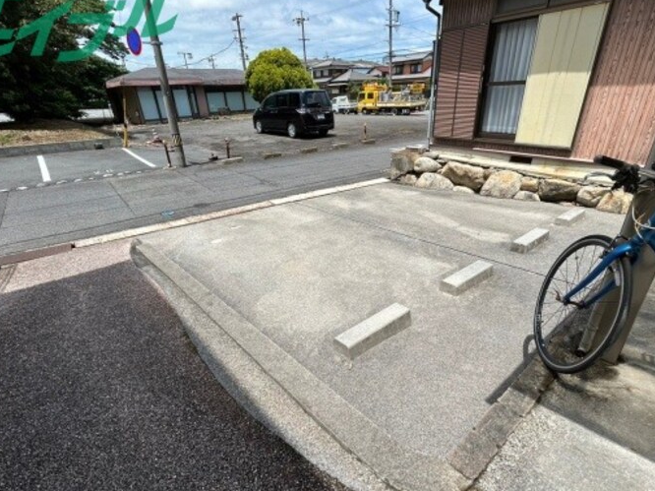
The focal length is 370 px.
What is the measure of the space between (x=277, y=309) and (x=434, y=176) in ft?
16.8

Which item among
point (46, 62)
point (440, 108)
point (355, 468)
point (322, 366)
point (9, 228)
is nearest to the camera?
point (355, 468)

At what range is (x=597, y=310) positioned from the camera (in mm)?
2196

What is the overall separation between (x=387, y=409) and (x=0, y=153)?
53.5 feet

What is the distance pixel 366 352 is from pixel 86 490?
5.71 feet

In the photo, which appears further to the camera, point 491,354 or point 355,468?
point 491,354

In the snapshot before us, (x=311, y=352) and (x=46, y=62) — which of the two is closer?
(x=311, y=352)

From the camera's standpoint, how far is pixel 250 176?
9203 mm

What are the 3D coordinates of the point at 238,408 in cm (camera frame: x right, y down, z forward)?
(-55, 102, 225)

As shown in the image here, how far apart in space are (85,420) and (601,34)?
276 inches

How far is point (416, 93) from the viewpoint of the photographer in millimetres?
32637

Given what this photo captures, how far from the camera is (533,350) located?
8.30ft

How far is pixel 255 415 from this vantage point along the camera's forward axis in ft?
7.12

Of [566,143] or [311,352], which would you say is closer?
[311,352]

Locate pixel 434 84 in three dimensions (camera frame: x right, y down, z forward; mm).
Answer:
(2063, -3074, 7175)

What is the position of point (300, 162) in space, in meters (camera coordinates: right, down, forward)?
(-0.77, -2.38, 10.93)

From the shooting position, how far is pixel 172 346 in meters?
2.86

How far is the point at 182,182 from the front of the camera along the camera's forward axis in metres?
8.74

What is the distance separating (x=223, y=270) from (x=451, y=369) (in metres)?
2.61

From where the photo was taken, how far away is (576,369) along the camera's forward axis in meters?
2.04

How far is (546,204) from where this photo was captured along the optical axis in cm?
577

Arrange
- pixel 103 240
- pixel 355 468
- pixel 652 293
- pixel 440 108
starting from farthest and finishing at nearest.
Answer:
pixel 440 108, pixel 103 240, pixel 652 293, pixel 355 468

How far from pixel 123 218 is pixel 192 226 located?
63.2 inches
